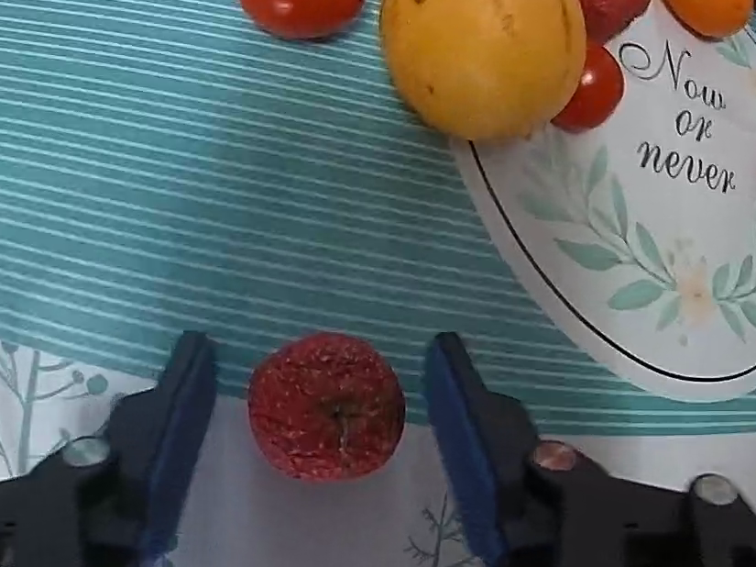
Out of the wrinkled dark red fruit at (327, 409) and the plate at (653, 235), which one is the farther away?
plate
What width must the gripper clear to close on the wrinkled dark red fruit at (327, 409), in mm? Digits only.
31
